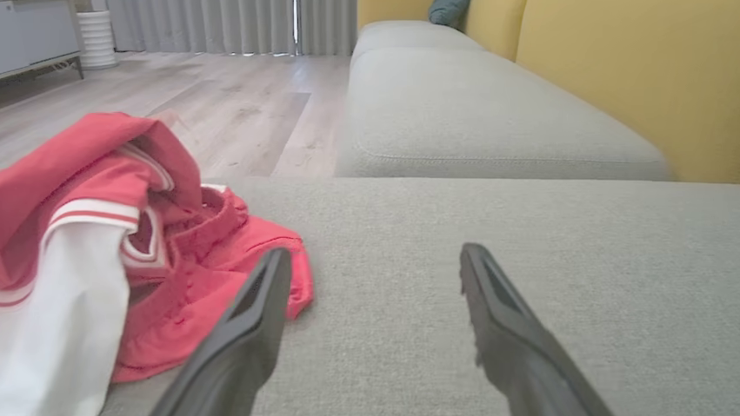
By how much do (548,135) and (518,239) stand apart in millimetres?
419

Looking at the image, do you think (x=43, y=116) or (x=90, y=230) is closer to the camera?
(x=90, y=230)

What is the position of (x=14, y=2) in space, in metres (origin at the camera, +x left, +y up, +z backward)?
(1.782, 1.036, -2.093)

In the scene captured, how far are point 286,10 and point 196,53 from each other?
0.864 meters

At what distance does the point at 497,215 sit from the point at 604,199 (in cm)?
13.2

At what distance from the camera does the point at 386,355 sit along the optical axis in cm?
25.2

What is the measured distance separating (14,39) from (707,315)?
287.9cm

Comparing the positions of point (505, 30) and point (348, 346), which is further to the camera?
point (505, 30)

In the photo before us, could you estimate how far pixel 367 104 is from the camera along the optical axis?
35.47 inches

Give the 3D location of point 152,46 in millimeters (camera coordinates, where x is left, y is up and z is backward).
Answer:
(1875, 1398, -3686)

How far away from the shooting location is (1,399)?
7.63 inches

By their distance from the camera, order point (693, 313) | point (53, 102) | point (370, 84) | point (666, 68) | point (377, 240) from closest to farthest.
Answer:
point (693, 313) → point (377, 240) → point (666, 68) → point (370, 84) → point (53, 102)

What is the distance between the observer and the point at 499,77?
1.087 meters

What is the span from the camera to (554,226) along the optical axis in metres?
0.380

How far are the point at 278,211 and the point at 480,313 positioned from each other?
347 mm

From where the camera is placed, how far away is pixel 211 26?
3621mm

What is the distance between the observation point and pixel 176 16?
141.04 inches

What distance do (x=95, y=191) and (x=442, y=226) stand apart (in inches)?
10.33

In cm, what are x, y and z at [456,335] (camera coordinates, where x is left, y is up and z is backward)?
(-5.4, -8.1, -26.6)

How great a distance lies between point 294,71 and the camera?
9.948 feet

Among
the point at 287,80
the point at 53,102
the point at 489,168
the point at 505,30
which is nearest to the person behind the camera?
the point at 489,168

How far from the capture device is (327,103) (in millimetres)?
2263

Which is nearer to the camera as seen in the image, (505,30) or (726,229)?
(726,229)
